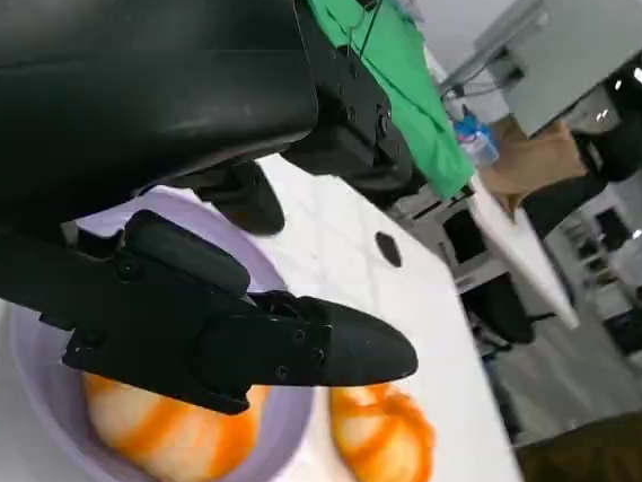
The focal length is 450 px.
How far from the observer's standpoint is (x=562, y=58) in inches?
44.51

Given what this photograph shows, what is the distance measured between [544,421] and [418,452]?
9.191 feet

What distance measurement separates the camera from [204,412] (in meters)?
0.212

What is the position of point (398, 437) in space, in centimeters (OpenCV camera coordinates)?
(5.9, 14.9, 33.1)

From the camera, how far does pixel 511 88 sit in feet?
4.075

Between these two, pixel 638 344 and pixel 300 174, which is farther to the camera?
pixel 638 344

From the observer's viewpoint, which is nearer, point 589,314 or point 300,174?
point 300,174

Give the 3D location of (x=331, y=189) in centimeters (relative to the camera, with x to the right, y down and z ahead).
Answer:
(1.3, -6.9, 59.4)

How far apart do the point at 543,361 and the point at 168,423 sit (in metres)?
3.622

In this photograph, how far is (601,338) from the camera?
553.8cm

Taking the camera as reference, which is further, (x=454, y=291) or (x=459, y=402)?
(x=454, y=291)

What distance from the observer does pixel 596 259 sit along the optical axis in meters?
5.250

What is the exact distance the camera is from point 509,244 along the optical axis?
1.049m

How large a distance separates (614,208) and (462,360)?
217.50 inches

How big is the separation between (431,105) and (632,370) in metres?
5.955

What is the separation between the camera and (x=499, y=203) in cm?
119.2

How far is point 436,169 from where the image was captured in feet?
2.688
